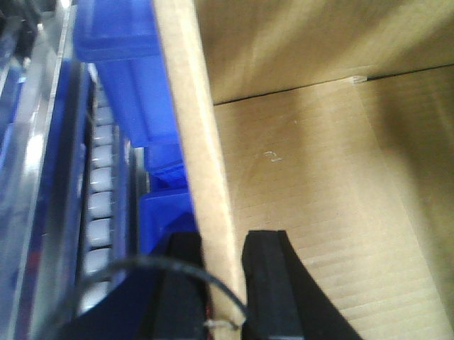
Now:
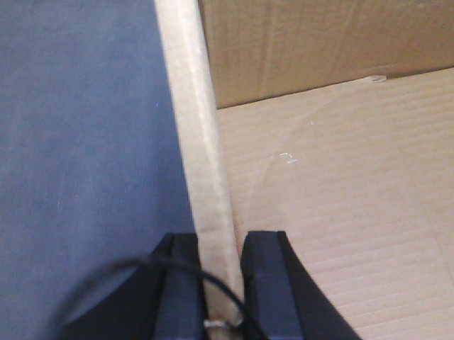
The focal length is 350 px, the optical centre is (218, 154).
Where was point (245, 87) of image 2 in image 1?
[229, 87]
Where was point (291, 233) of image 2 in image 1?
hidden
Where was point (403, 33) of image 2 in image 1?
[386, 37]
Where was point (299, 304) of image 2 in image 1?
on the gripper
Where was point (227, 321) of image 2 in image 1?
moved
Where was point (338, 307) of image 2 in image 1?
hidden
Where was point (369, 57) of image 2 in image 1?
[351, 59]
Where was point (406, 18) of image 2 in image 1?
[390, 22]
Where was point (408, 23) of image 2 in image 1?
[392, 27]
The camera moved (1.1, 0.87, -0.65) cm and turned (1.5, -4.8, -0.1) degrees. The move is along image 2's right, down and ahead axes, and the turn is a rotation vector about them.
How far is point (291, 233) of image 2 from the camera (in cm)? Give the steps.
Match in image 1: hidden, so can't triangulate
Depth ~ 27.7 cm
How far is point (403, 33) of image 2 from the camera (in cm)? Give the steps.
Match in image 1: (386, 37)
Lens distortion: small
With the camera's turn undone = (386, 37) rotated by (-1.5, 4.8, 0.1) degrees = (422, 42)
Shift in x = 422 - 403 = 19 px
Pixels from centre = 422 - 218 = 204 px
Depth = (focal length * move right - pixels from centre * move ahead) / shift = (350 * 1.1 - 204 * (-0.65)) / 19 = (385 - (-132.6)) / 19 = 517.6 / 19 = 27.2 cm
